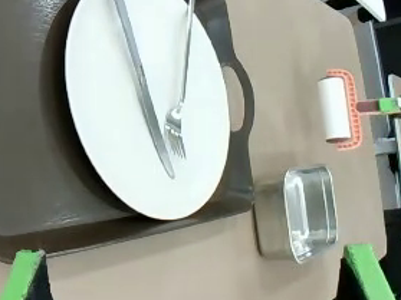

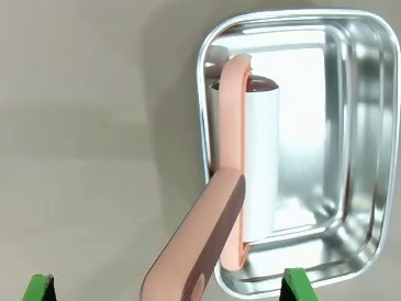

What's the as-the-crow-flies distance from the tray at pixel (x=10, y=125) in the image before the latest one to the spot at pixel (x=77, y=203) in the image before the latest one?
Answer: 3.6 inches
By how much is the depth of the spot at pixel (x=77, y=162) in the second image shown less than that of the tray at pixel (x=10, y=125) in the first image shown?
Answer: 4.9 inches
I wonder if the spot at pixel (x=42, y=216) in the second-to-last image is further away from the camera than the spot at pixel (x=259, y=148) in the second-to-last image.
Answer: No
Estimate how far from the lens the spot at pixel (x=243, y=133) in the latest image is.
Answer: 8.4 inches
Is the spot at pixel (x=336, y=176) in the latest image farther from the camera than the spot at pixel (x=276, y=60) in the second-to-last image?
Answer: No
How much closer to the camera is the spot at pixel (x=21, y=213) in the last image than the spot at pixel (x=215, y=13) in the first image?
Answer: 14.8 inches
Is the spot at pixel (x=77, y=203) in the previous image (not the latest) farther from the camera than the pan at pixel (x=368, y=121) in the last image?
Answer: Yes
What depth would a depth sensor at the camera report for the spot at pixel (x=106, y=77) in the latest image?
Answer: 9.9 inches
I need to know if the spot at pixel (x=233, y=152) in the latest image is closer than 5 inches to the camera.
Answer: No
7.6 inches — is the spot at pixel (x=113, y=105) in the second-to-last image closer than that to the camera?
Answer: No
